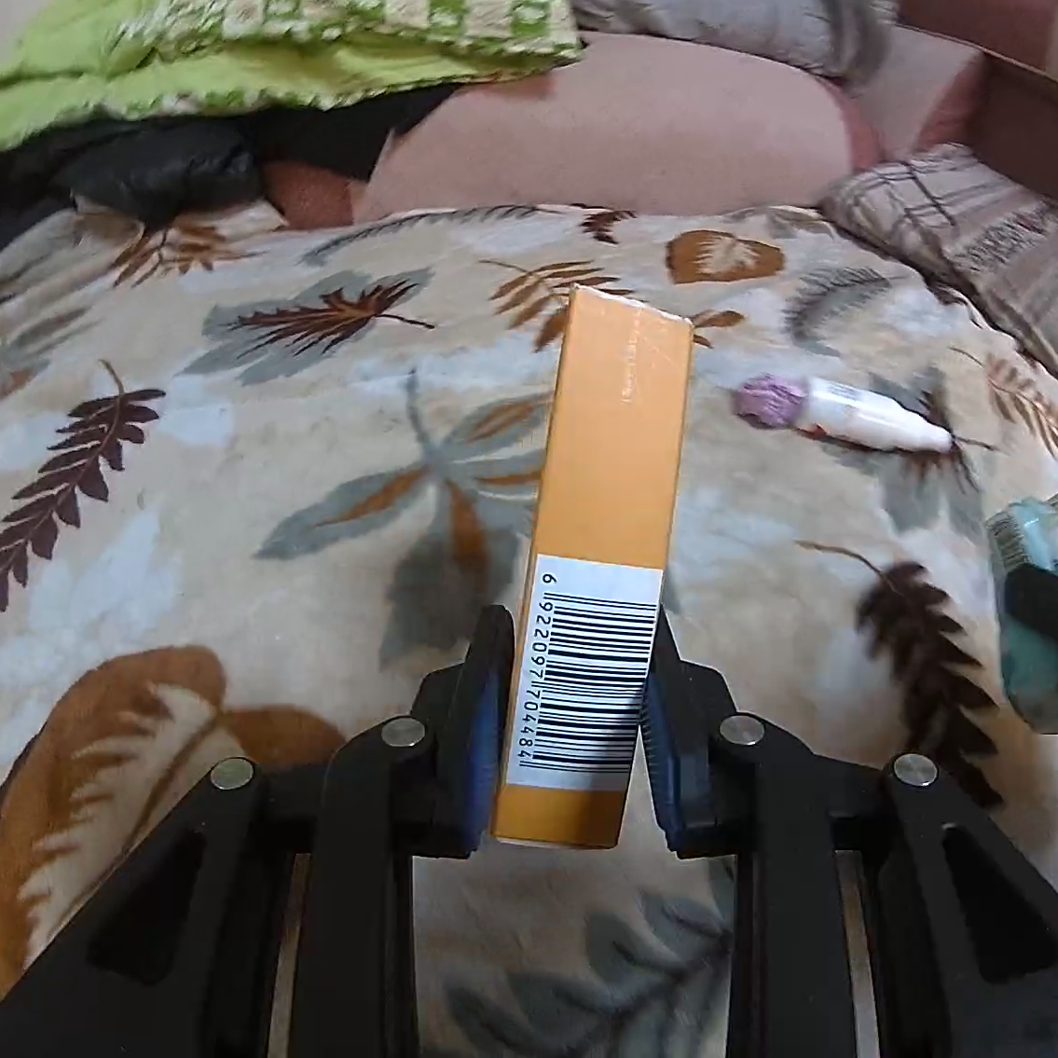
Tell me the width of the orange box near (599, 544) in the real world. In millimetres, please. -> 23
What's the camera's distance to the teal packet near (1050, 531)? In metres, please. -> 0.14
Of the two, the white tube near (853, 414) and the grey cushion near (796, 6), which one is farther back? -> grey cushion
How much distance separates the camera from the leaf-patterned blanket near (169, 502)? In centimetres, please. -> 20
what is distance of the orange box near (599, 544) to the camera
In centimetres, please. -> 10
